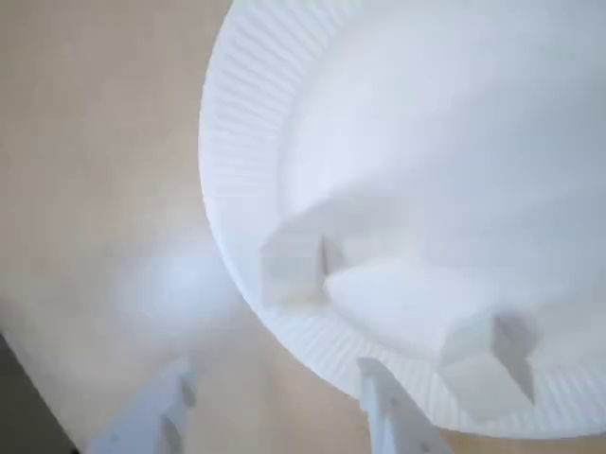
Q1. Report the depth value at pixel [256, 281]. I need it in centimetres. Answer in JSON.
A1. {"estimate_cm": 19.3}

